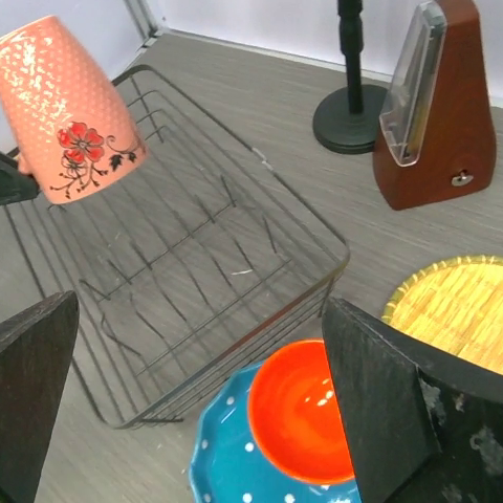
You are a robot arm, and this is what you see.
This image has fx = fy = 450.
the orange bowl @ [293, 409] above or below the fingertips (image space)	below
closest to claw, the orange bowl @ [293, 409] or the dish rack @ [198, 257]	the orange bowl
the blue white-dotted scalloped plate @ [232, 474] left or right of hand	right
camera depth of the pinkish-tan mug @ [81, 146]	287 mm
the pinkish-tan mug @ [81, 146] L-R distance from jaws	left 77 mm
